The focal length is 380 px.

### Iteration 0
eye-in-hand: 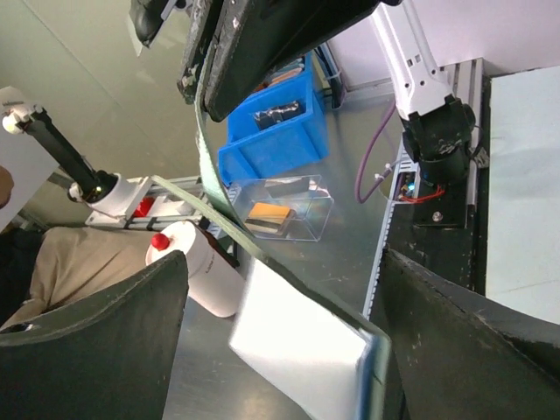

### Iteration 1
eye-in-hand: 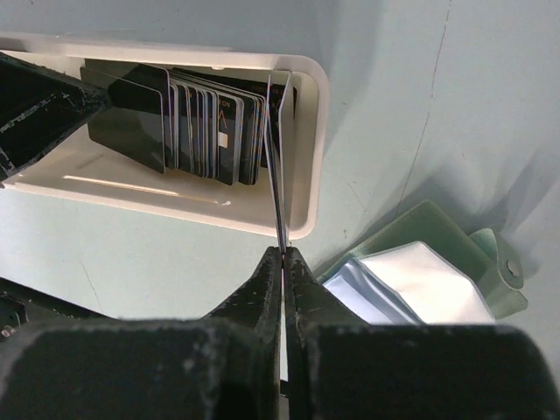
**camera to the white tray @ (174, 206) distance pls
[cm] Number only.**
23.2

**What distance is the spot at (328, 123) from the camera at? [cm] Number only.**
24.3

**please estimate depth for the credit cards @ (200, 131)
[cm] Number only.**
22.6

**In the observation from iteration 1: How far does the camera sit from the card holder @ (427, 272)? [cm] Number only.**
24.3

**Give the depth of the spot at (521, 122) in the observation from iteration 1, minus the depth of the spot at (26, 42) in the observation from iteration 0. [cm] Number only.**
-119.8

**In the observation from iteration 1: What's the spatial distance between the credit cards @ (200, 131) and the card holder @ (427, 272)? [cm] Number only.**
16.9

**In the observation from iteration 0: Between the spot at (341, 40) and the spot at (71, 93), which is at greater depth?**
spot at (71, 93)

